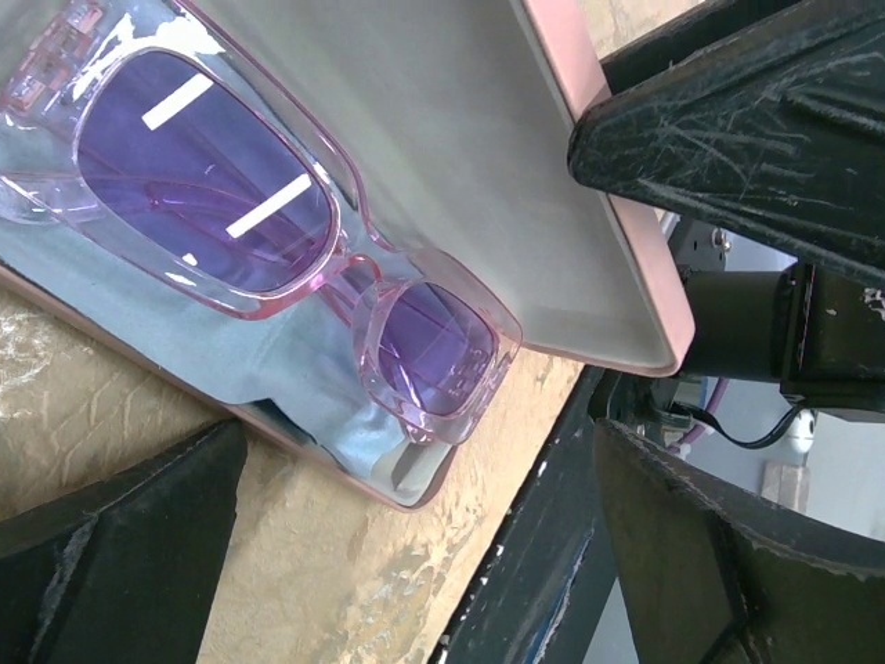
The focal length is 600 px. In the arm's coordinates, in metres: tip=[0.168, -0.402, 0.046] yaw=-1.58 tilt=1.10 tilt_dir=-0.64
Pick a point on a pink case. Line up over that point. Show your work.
Pink case: at (584, 75)
Where the gripper would land: (349, 421)
Offset right in the picture ≈ -0.009 m, ignoring height (the point only appears right of the landing spot because of the viewpoint)
Offset up in the picture ≈ 0.073 m
Picture right, in the arm's axes = (cos(yaw), sin(yaw)) = (cos(-1.58), sin(-1.58)) = (-0.009, -1.000)
Picture up, in the arm's axes = (-sin(yaw), cos(yaw)) = (1.000, -0.009)
Move = offset right × picture right + offset up × picture up = -0.009 × (-0.009, -1.000) + 0.073 × (1.000, -0.009) = (0.073, 0.008) m
New position = tip + move = (0.168, -0.402) + (0.073, 0.008) = (0.241, -0.394) m
Length of the move = √(0.073² + 0.008²) = 0.073 m
Lined up before the move (within 0.02 m)? 0.073 ≥ 0.02, so no
